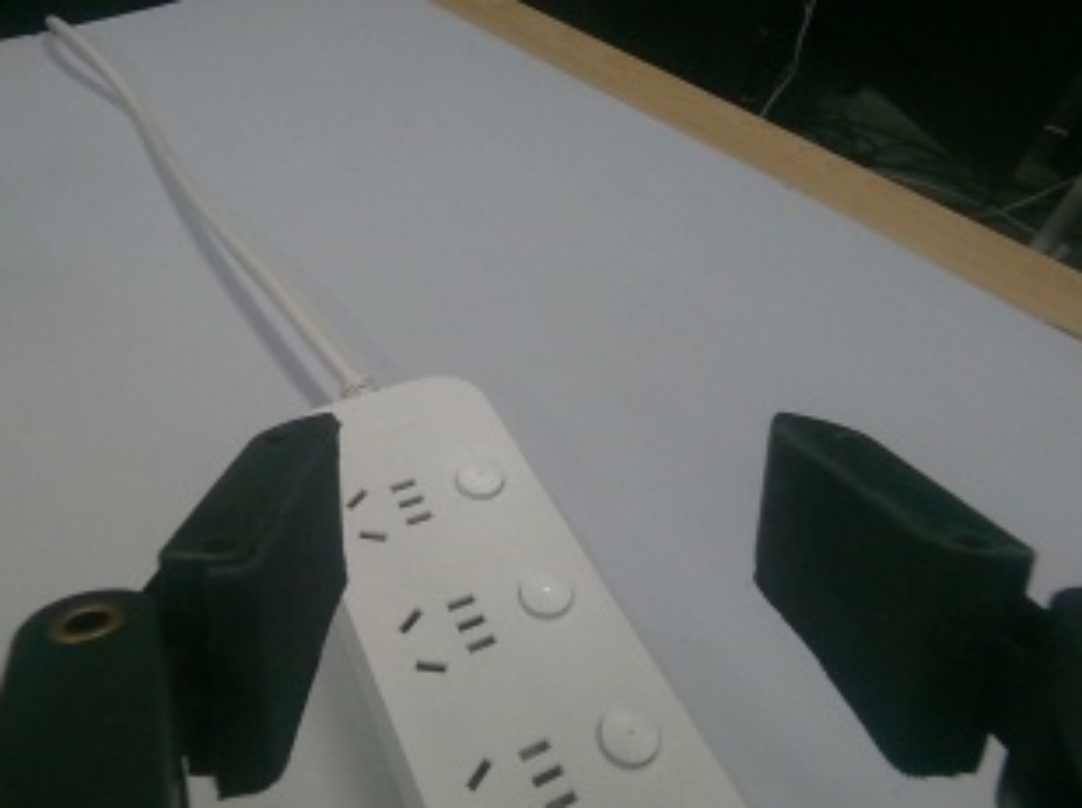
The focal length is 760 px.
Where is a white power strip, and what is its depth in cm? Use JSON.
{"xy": [544, 743], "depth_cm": 18.0}
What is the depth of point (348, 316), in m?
0.323
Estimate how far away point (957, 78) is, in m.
1.717
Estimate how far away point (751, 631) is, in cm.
23.9
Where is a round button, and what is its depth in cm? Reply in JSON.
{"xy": [625, 729], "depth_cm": 18.2}
